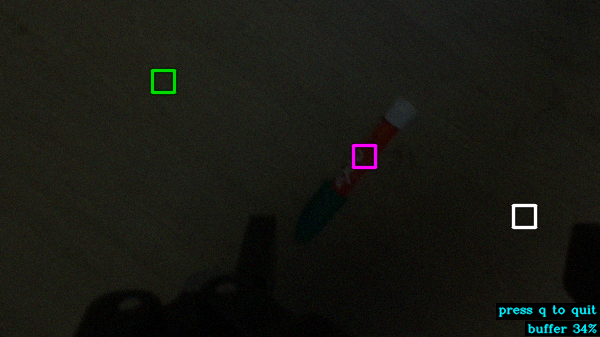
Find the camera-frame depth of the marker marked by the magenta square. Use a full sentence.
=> The estimated depth of the marker marked by the magenta square from the camera is 38.9 cm.
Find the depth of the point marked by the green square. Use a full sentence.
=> The z-distance from the camera to the point marked by the green square is 39.9 cm.
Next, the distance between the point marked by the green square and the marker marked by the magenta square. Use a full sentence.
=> The 3D distance between the point marked by the green square and the marker marked by the magenta square comes to 15.5 cm.
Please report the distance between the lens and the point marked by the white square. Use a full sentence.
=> The camera sees the point marked by the white square at a depth of 38.3 cm.
